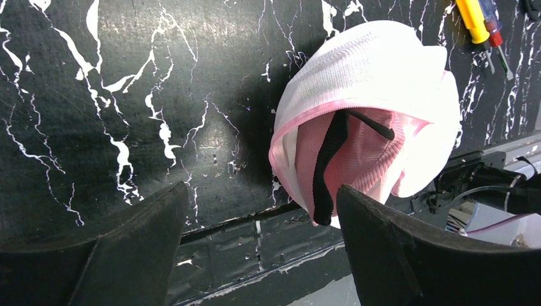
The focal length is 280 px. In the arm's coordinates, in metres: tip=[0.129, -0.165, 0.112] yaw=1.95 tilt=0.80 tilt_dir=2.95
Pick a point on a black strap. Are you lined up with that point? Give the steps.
Black strap: at (337, 133)
Where the gripper would land if it went straight down: (205, 152)
Offset right in the picture ≈ 0.060 m
Offset up in the picture ≈ 0.024 m
Picture right, in the arm's axes = (cos(yaw), sin(yaw)) = (cos(1.95), sin(1.95)) = (-0.370, 0.929)
Picture up, in the arm's axes = (-sin(yaw), cos(yaw)) = (-0.929, -0.370)
Move = offset right * picture right + offset up * picture up = 0.060 * (-0.370, 0.929) + 0.024 * (-0.929, -0.370) = (-0.044, 0.047) m
Goal = tip + move = (0.129, -0.165) + (-0.044, 0.047) = (0.085, -0.118) m
Length of the move = sqrt((-0.044)^2 + 0.047^2) = 0.064 m
Lined up (within 0.02 m)? 0.064 >= 0.02, so no
